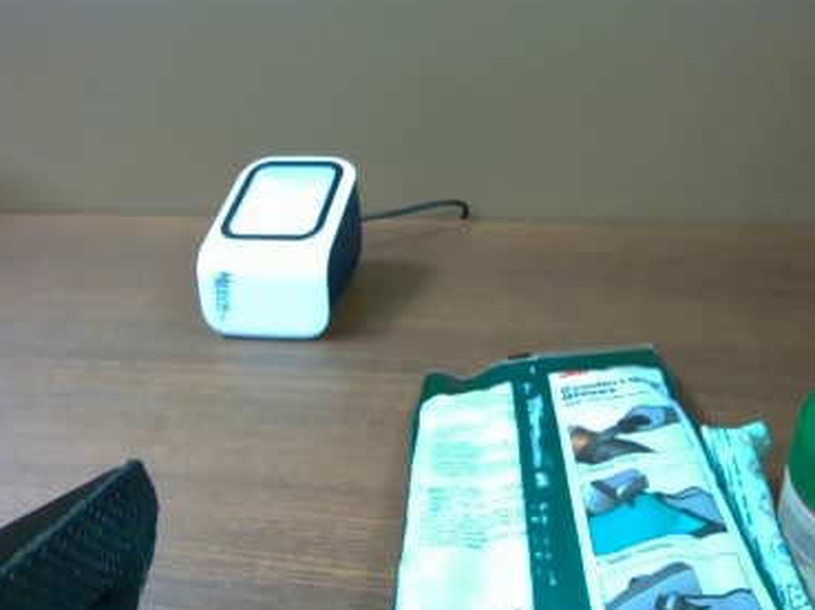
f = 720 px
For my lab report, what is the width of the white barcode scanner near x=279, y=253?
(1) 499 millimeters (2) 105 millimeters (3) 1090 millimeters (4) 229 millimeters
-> (2)
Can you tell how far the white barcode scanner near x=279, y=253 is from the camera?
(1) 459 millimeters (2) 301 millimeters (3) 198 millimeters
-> (1)
